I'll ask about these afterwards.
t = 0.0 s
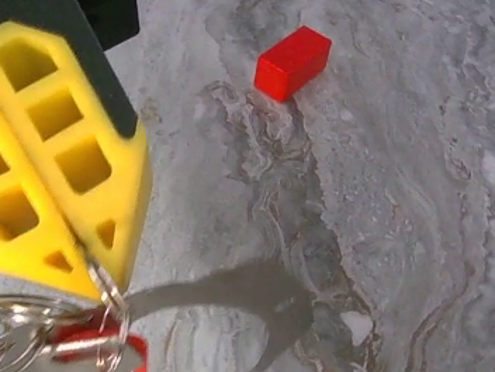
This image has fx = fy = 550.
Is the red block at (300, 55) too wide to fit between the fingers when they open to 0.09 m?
No
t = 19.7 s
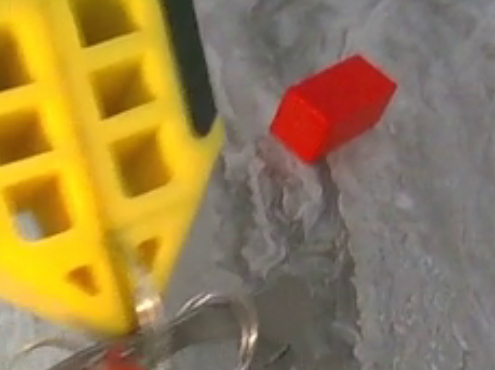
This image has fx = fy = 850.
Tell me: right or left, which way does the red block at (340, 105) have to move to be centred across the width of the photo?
Left
